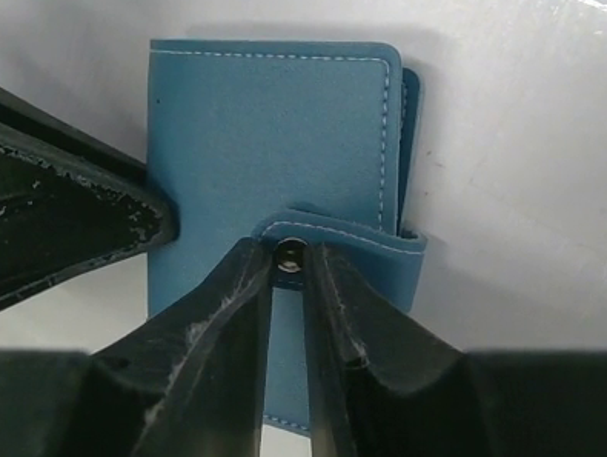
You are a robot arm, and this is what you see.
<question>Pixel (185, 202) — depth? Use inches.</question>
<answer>Around 6.5 in.</answer>
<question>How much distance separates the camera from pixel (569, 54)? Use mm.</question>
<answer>Around 131 mm.</answer>
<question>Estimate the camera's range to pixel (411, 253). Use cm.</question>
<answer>Around 14.6 cm.</answer>
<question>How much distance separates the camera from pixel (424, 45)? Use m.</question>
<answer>Around 0.144 m.</answer>
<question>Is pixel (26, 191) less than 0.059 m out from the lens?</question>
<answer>No.</answer>
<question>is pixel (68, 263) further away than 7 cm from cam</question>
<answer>Yes.</answer>
